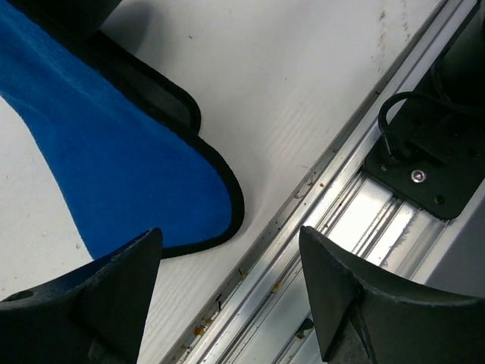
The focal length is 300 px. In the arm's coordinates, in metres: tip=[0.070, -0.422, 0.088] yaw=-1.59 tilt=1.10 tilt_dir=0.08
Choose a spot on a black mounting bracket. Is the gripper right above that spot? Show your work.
Black mounting bracket: pixel (424, 170)
Spot straight below the gripper: (255, 241)
Error right in the picture ≈ 0.119 m
Error up in the picture ≈ 0.045 m
Picture right, in the arm's axes = (cos(yaw), sin(yaw)) = (cos(-1.59), sin(-1.59)) = (-0.019, -1.000)
Picture up, in the arm's axes = (-sin(yaw), cos(yaw)) = (1.000, -0.019)
Move = error right × picture right + error up × picture up = 0.119 × (-0.019, -1.000) + 0.045 × (1.000, -0.019) = (0.043, -0.120) m
Goal = tip + move = (0.070, -0.422) + (0.043, -0.120) = (0.113, -0.542) m
Distance to move = √(0.043² + (-0.120)²) = 0.127 m
Lined up (within 0.02 m)? 0.127 ≥ 0.02, so no
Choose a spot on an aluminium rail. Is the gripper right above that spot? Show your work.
Aluminium rail: pixel (356, 213)
Spot straight below the gripper: (255, 241)
Error right in the picture ≈ 0.074 m
Error up in the picture ≈ 0.019 m
Picture right, in the arm's axes = (cos(yaw), sin(yaw)) = (cos(-1.59), sin(-1.59)) = (-0.019, -1.000)
Picture up, in the arm's axes = (-sin(yaw), cos(yaw)) = (1.000, -0.019)
Move = error right × picture right + error up × picture up = 0.074 × (-0.019, -1.000) + 0.019 × (1.000, -0.019) = (0.018, -0.074) m
Goal = tip + move = (0.070, -0.422) + (0.018, -0.074) = (0.088, -0.496) m
Distance to move = √(0.018² + (-0.074)²) = 0.076 m
Lined up (within 0.02 m)? 0.076 ≥ 0.02, so no
